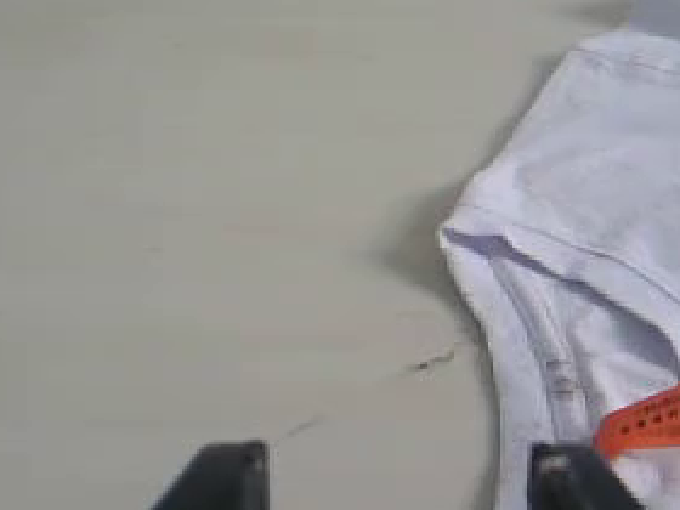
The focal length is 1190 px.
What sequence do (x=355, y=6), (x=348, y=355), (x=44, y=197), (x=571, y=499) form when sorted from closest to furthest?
(x=571, y=499) < (x=348, y=355) < (x=44, y=197) < (x=355, y=6)

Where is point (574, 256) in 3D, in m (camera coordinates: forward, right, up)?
(0.416, 0.082, 0.000)

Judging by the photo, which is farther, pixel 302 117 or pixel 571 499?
pixel 302 117

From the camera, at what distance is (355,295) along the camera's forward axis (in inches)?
16.14

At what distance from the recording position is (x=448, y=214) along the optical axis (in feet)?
1.458

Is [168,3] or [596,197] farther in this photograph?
[168,3]

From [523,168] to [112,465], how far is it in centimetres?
20.1

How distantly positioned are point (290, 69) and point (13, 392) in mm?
218

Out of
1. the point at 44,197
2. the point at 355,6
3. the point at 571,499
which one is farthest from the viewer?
the point at 355,6

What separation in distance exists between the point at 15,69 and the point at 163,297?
18.8 centimetres

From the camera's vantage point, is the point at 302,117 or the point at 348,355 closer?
the point at 348,355

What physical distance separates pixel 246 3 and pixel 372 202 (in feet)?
0.612

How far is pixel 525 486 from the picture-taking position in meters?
0.338

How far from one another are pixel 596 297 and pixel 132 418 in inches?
6.19

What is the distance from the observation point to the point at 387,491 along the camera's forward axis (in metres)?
0.341

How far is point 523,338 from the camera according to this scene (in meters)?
0.387

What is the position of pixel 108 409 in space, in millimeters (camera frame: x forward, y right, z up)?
(372, -71, -47)

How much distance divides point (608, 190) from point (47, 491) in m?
0.231

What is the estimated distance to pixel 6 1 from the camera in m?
0.604

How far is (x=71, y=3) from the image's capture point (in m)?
0.601

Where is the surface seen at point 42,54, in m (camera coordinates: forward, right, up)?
(0.558, -0.137, 0.093)

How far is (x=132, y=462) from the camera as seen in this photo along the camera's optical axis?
35.5cm

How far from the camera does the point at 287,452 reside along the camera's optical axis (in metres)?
0.354
